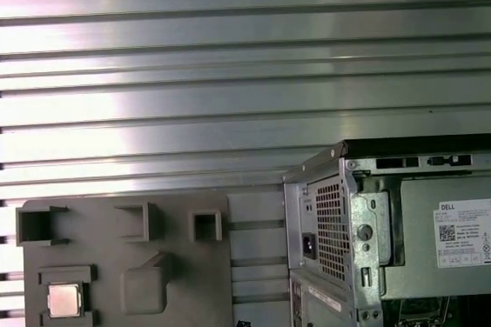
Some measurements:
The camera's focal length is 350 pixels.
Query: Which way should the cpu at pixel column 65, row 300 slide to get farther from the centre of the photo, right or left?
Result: left
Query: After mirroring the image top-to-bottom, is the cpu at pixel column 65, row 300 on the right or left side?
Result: left
